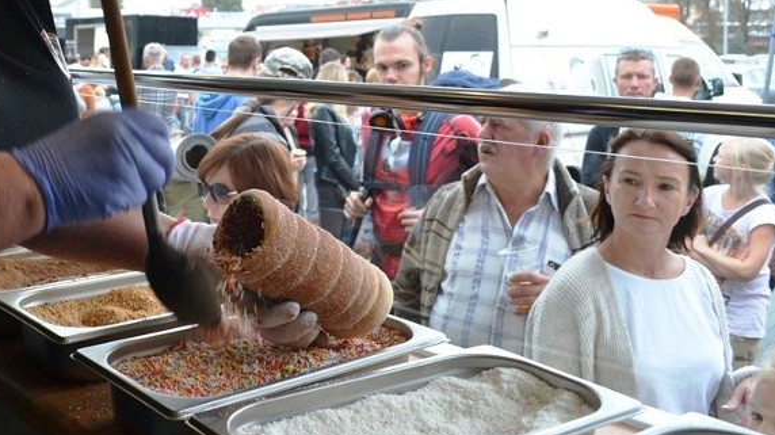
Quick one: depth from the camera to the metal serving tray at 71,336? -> Looks like 48.3 in.
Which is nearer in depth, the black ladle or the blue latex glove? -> The blue latex glove is closest.
